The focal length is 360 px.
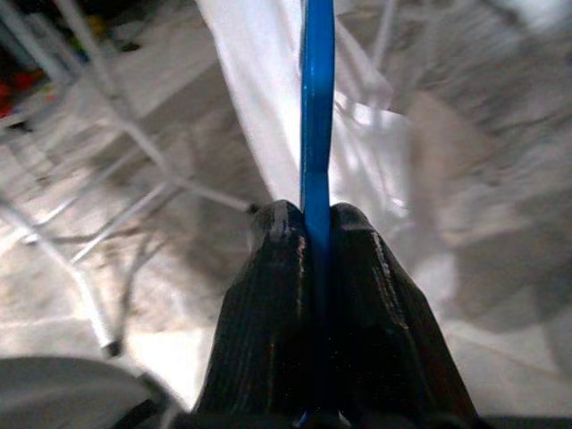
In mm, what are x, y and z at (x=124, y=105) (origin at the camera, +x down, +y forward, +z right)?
(-241, 816, -366)

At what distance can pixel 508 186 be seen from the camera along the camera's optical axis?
2.645 ft

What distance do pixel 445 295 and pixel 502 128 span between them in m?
0.460

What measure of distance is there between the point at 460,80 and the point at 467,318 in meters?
0.671

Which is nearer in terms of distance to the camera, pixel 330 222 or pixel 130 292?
pixel 330 222

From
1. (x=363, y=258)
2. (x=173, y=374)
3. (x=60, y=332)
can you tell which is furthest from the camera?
(x=60, y=332)

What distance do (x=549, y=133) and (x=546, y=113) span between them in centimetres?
6.4

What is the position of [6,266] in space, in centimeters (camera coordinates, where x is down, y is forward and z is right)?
(15.8, 102.7, -79.6)

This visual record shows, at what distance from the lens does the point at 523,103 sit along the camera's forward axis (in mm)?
903

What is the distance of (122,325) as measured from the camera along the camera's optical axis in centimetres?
82.5

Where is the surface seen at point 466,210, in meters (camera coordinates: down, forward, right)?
(-0.002, 0.798, 0.401)

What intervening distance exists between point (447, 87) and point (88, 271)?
1086mm

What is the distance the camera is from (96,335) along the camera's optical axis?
0.828m

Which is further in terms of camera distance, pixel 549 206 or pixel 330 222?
pixel 549 206

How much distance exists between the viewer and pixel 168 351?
768 mm

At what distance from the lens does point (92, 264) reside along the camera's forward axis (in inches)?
37.14

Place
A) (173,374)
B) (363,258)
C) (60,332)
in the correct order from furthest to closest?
(60,332) > (173,374) > (363,258)

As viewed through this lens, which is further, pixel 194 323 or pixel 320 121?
pixel 194 323

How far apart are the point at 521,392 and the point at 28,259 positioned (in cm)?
120.2

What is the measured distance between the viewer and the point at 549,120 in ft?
2.825

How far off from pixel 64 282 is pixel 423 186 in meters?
0.934

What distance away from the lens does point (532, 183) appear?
0.800 meters

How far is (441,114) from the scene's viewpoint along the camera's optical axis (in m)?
0.944
